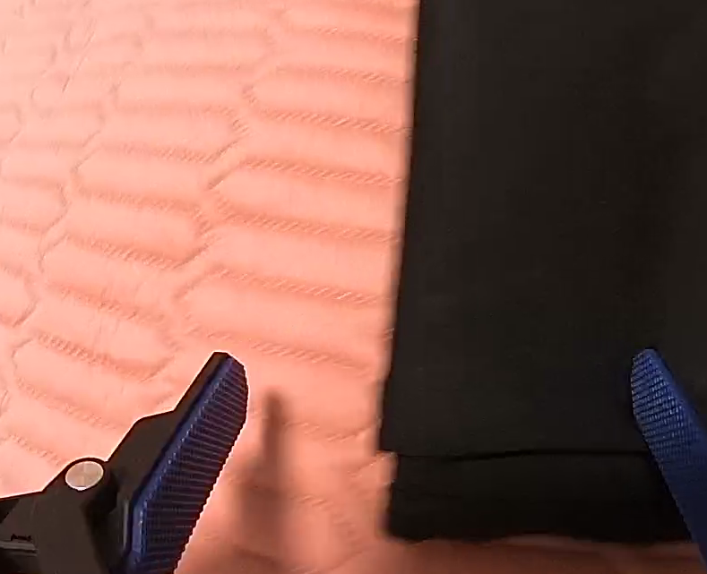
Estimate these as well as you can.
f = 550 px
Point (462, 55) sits 7 in from the camera.
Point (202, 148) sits 7 in from the camera.
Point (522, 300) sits 6 in from the camera.
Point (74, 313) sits 7 in from the camera.
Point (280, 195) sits 7 in from the camera.
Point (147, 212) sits 7 in from the camera.
